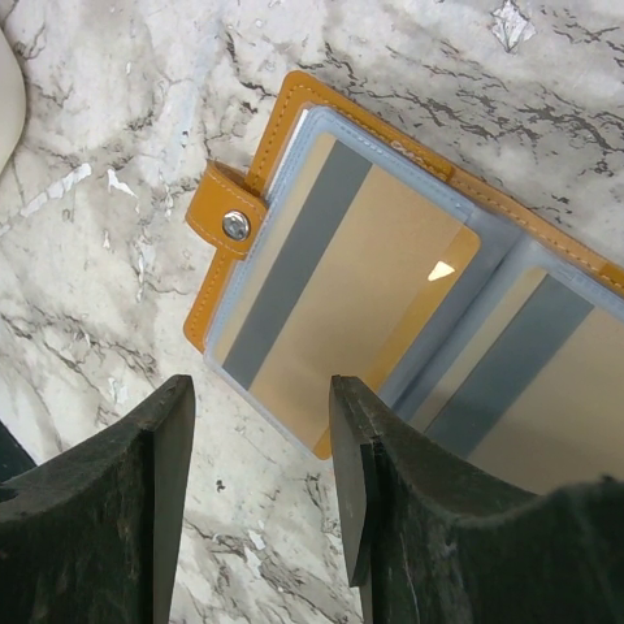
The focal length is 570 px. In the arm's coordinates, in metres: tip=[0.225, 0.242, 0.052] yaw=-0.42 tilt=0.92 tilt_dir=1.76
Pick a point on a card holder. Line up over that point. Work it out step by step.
Card holder: at (339, 299)
Where the gripper would land: (317, 365)
Gap right in the picture ≈ 0.008 m
Gap up in the picture ≈ 0.021 m
Picture right, in the arm's axes = (cos(yaw), sin(yaw)) = (cos(-0.42), sin(-0.42)) = (0.913, -0.408)
Picture up, in the arm's axes = (-sin(yaw), cos(yaw)) = (0.408, 0.913)
Move = gap right × picture right + gap up × picture up = 0.008 × (0.913, -0.408) + 0.021 × (0.408, 0.913) = (0.016, 0.016) m
Goal = tip + move = (0.225, 0.242) + (0.016, 0.016) = (0.241, 0.258) m
Distance to move = √(0.016² + 0.016²) = 0.023 m
Lined up before the move (within 0.02 m)? 0.023 ≥ 0.02, so no
